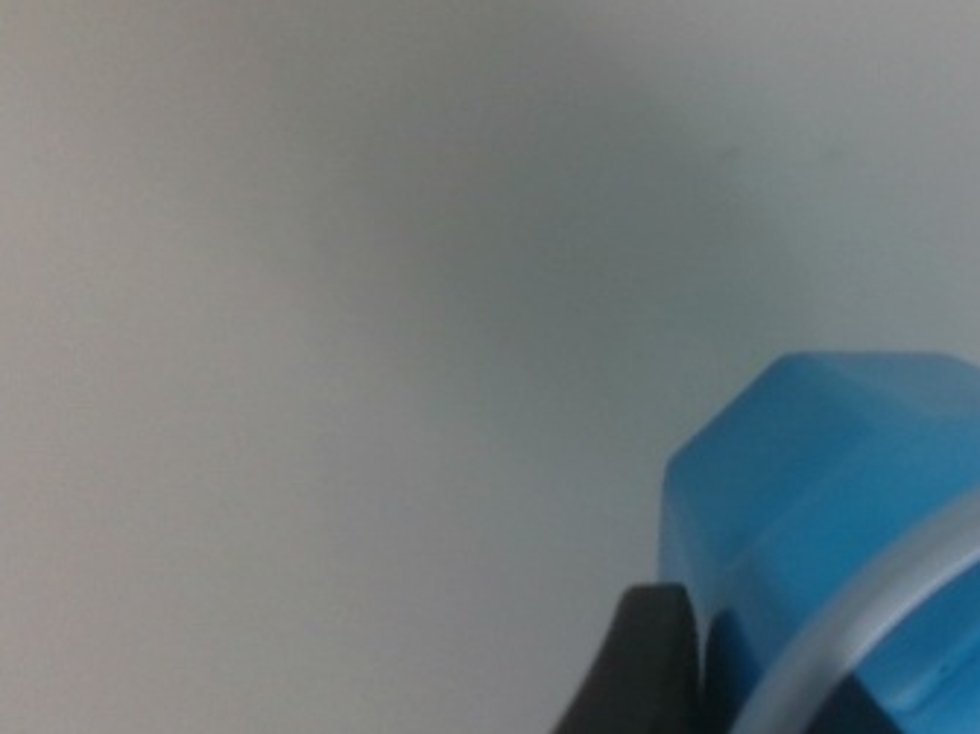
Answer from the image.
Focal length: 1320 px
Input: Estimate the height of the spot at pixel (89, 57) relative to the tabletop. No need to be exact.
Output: Around 0cm.
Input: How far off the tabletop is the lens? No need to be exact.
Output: Around 19cm.
